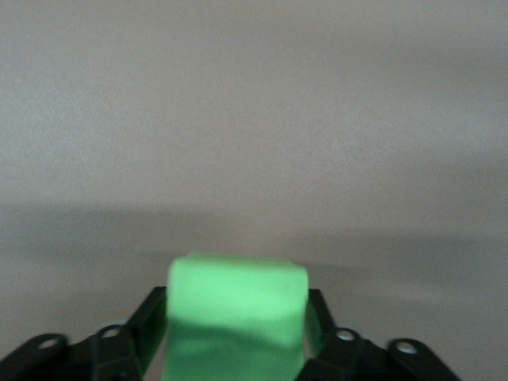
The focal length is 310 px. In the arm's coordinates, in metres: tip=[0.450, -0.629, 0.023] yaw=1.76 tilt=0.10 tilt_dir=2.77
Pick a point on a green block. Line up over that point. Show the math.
Green block: pixel (236, 307)
Going straight down, the gripper lands at: (237, 310)
Error right in the picture: about 0.000 m
Error up in the picture: about 0.012 m
Picture right, in the arm's axes = (cos(yaw), sin(yaw)) = (cos(1.76), sin(1.76)) = (-0.188, 0.982)
Picture up, in the arm's axes = (-sin(yaw), cos(yaw)) = (-0.982, -0.188)
Move = error right * picture right + error up * picture up = 0.000 * (-0.188, 0.982) + 0.012 * (-0.982, -0.188) = (-0.012, -0.002) m
Goal = tip + move = (0.450, -0.629) + (-0.012, -0.002) = (0.438, -0.631) m
Length of the move = sqrt((-0.012)^2 + (-0.002)^2) = 0.012 m
Lined up already (within 0.02 m)? 0.012 < 0.02, so yes
